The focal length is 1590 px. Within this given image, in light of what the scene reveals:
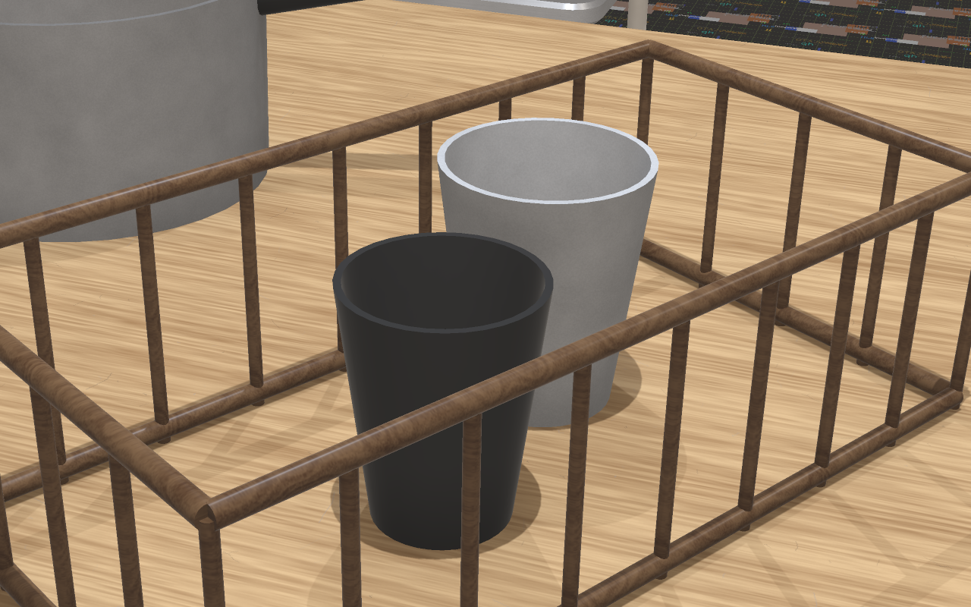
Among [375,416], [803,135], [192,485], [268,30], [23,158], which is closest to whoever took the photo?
[192,485]

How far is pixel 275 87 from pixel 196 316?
0.30 metres

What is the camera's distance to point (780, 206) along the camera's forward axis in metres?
0.86

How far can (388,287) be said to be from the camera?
1.952 feet

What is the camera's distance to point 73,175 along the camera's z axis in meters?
0.79

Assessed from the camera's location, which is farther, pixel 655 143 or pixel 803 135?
pixel 655 143

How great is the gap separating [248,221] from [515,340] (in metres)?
0.14

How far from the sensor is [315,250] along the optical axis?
2.637 feet

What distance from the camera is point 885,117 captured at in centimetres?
98.5

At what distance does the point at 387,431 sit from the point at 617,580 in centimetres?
14.5

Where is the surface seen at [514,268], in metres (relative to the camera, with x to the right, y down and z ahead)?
(0.011, -0.013, 0.588)

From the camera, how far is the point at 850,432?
2.172ft

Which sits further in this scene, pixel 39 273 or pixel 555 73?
pixel 555 73

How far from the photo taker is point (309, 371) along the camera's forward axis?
0.68 metres

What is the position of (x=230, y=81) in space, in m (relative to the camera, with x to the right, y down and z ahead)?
(-0.132, -0.114, 0.818)

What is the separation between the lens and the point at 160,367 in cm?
62.8

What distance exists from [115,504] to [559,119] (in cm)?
29.3
